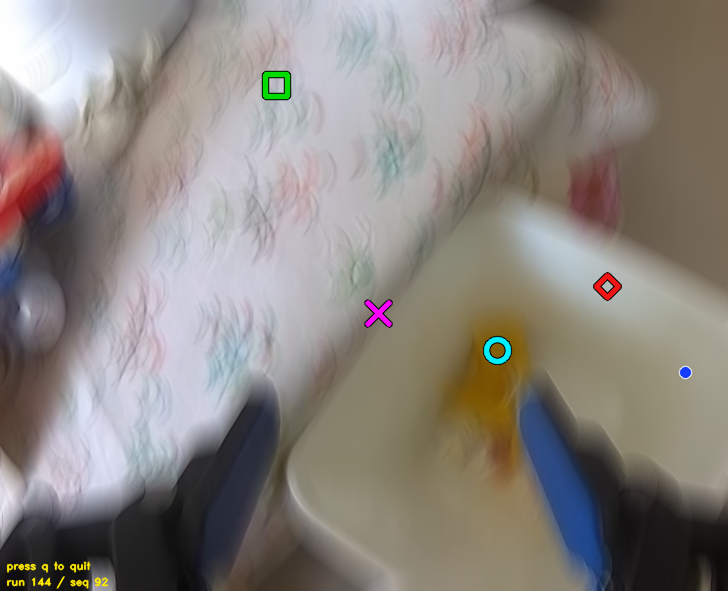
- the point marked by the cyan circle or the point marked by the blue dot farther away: the point marked by the cyan circle
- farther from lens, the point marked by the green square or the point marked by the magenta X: the point marked by the green square
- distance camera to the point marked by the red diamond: 25 cm
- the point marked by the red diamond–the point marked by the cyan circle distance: 18 cm
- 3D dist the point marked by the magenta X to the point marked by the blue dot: 21 cm
